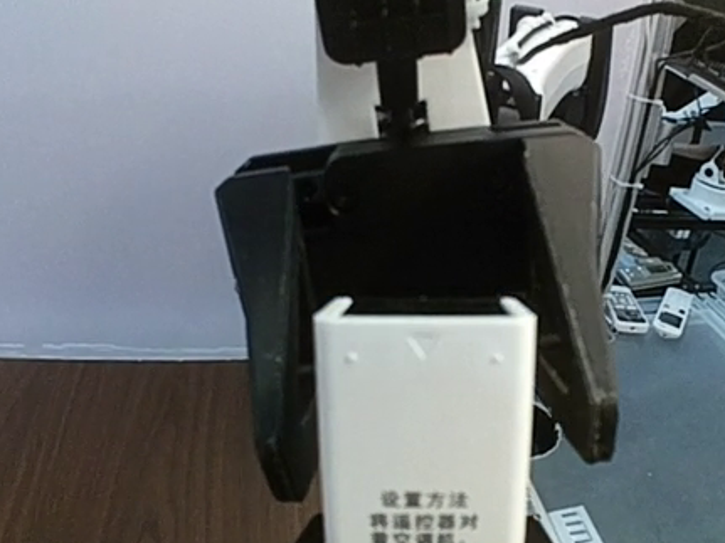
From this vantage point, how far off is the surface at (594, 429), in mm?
~88 mm

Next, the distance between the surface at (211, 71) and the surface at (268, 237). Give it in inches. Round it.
~20 in

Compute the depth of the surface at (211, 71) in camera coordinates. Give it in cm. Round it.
~56 cm

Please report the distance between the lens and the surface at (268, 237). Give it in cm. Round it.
~12 cm

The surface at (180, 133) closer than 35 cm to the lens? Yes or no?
no

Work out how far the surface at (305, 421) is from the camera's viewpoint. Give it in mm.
~105 mm

